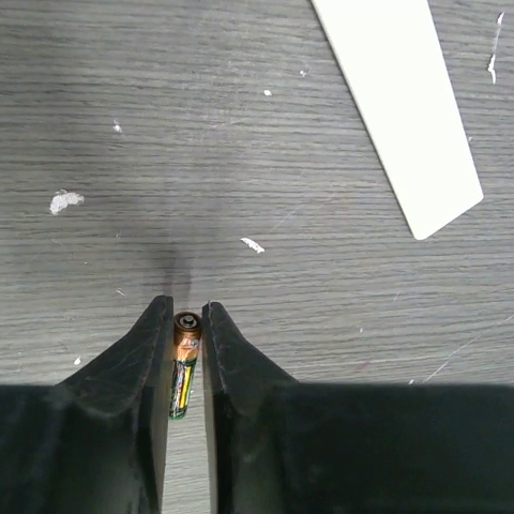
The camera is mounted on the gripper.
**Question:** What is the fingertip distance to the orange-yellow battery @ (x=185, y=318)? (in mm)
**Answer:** I estimate 3 mm.

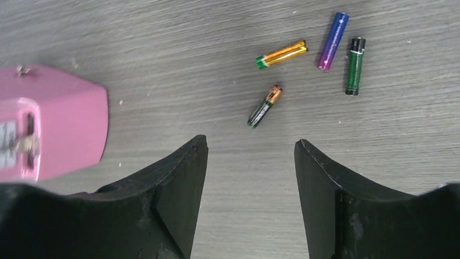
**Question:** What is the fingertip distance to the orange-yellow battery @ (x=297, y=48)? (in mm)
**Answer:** I estimate 95 mm.

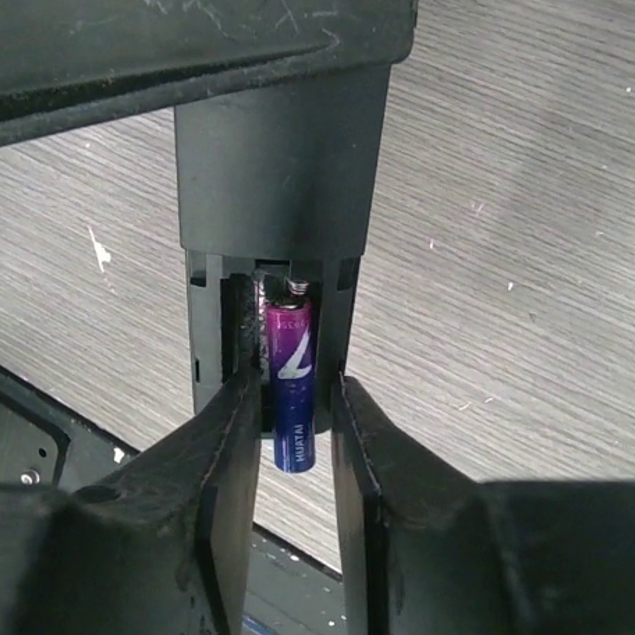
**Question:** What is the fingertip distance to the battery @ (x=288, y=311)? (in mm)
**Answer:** I estimate 27 mm.

